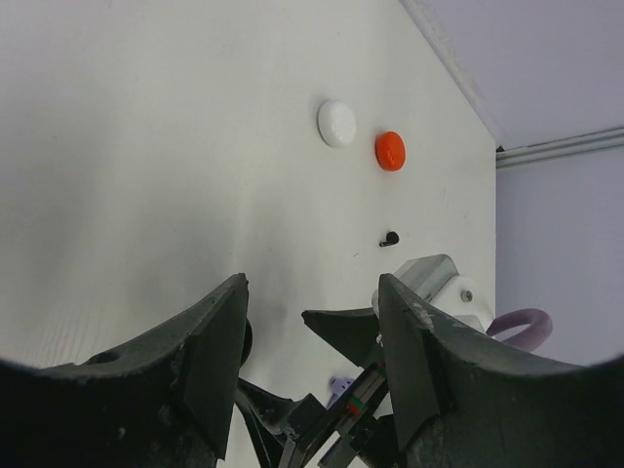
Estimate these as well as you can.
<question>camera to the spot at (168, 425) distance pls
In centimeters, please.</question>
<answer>Estimated at 6.6 cm.</answer>
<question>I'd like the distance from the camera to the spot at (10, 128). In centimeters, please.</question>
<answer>Depth: 19.3 cm.</answer>
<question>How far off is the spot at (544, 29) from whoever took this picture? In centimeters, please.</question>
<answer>It's 56.7 cm away.</answer>
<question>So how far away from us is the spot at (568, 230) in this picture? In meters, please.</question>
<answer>Maybe 0.791 m.</answer>
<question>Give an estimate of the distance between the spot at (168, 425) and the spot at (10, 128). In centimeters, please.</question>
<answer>About 20.3 cm apart.</answer>
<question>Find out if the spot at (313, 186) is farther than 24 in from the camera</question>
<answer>No</answer>
